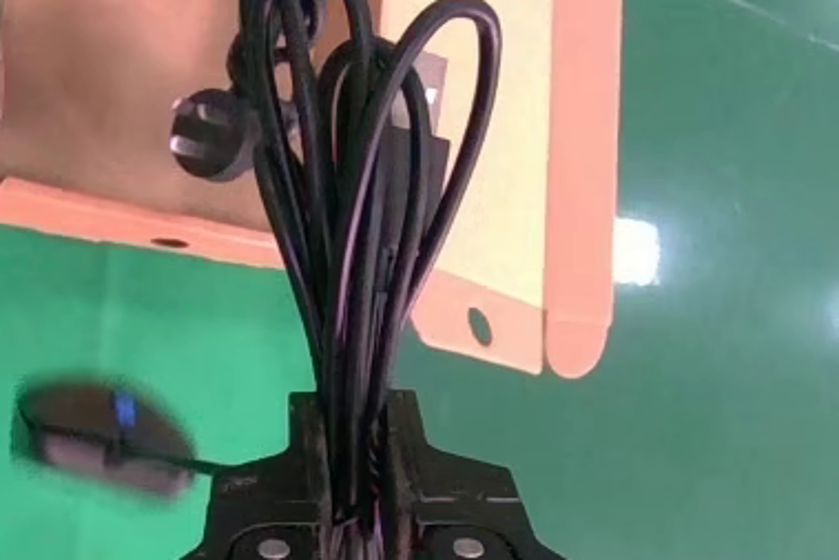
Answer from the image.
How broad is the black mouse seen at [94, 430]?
Approx. 4.7 centimeters.
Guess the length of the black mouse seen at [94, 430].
Approx. 8.8 centimeters.
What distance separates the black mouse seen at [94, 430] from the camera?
Approx. 46.1 centimeters.
